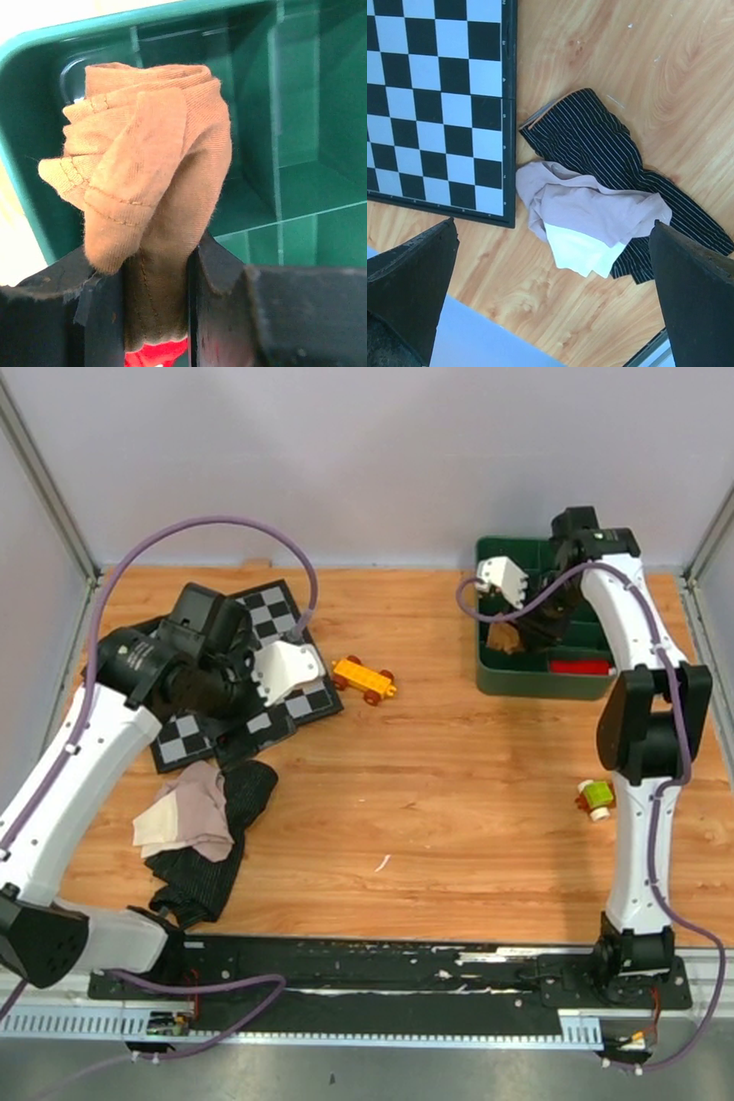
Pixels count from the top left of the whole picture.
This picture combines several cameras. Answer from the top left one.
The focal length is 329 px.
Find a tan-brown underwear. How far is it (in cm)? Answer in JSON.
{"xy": [149, 160], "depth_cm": 8.7}
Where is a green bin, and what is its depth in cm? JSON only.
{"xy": [341, 115], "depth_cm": 21.4}
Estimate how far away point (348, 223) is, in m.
0.24
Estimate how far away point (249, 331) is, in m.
0.04
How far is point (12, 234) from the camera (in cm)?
24.1
